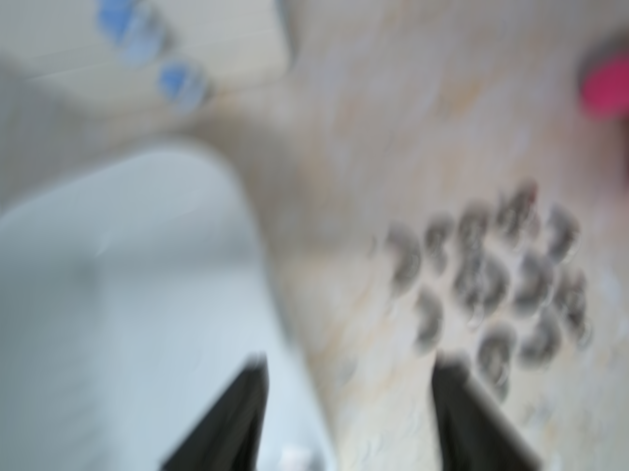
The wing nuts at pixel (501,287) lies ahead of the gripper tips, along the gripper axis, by 10.9cm.
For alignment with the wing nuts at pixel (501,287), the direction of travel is right.
